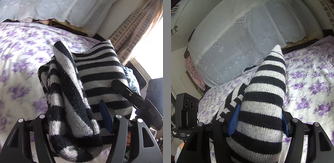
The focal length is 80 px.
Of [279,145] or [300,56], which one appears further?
[300,56]

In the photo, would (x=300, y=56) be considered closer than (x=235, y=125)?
No

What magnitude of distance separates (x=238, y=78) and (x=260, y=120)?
30.41 inches

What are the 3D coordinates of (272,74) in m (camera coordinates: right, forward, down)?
(0.031, 0.120, -0.011)

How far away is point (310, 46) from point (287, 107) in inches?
21.32

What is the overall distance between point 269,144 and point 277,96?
6.3cm

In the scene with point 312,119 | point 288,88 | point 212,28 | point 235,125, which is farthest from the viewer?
point 212,28

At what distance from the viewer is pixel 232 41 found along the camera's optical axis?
803mm

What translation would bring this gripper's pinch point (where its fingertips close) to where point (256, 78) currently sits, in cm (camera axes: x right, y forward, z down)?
(-0.6, 0.0, -4.8)

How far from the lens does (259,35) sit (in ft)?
2.171

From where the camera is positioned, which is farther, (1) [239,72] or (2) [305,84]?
(1) [239,72]

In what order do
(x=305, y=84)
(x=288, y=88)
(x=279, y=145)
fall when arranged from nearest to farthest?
(x=279, y=145) → (x=305, y=84) → (x=288, y=88)

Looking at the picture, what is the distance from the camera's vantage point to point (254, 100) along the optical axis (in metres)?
0.101

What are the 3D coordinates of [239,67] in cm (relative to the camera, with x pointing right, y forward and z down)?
(-17.0, 95.3, -17.4)

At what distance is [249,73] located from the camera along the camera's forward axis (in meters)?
0.761

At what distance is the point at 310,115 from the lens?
0.149 m

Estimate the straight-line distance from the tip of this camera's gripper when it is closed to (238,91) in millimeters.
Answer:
115

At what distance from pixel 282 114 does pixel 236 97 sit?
0.142 meters

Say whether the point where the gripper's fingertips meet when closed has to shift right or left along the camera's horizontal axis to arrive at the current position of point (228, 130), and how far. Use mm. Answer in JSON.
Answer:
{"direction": "left", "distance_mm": 39}

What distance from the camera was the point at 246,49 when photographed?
2.663ft

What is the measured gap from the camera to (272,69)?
0.127m

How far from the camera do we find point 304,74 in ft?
1.010

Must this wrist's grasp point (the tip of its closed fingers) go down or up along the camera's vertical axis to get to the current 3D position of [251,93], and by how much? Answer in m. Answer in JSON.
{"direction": "up", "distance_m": 0.027}

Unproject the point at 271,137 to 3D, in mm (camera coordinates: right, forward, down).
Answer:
(19, 66, 61)

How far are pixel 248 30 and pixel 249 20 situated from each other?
0.418 ft

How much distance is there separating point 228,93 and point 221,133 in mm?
608

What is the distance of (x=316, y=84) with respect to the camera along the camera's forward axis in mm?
215
